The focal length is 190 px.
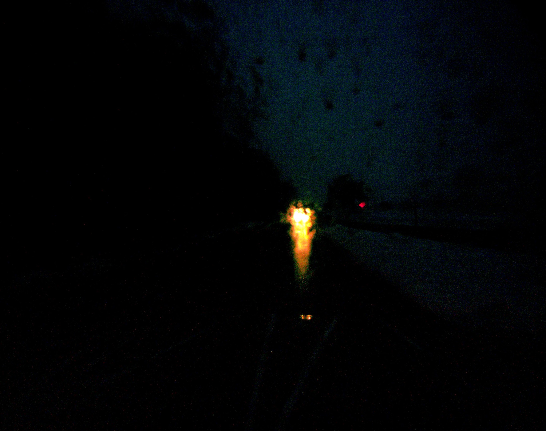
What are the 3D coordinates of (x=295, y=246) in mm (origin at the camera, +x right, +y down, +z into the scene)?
(1098, 1482, 9859)

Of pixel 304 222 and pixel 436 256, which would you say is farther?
pixel 304 222

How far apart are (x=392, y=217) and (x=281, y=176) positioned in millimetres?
32284

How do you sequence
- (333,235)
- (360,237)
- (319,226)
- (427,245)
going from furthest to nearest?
(319,226) → (333,235) → (360,237) → (427,245)

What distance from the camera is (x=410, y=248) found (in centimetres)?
686

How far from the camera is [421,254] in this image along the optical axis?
598 cm

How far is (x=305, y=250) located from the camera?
8.72 metres

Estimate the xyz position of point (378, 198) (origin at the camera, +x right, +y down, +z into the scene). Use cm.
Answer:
(1390, -254, 2556)

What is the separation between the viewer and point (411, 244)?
7.72 meters

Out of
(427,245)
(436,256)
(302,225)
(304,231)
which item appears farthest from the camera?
(302,225)

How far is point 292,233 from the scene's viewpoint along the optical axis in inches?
625

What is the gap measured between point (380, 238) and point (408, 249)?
303 cm

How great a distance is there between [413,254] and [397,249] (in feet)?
3.11

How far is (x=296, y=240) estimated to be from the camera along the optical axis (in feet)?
39.5

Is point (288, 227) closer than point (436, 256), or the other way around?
point (436, 256)

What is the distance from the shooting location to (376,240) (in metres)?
9.24

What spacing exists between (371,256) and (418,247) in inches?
88.2

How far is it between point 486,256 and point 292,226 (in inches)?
698

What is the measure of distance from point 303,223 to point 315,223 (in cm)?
174

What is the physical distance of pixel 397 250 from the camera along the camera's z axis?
271 inches

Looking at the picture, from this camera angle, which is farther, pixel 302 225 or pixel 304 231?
pixel 302 225

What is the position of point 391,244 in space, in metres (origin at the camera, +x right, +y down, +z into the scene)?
(4.99, 1.11, 8.11)

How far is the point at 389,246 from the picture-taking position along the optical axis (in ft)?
25.3
